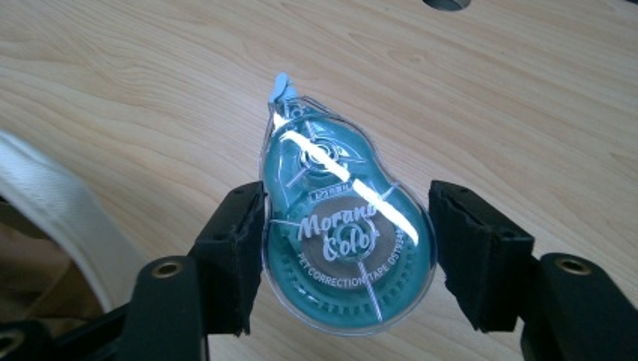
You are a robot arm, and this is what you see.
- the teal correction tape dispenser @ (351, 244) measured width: 4.0 cm
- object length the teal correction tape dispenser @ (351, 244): 5.7 cm
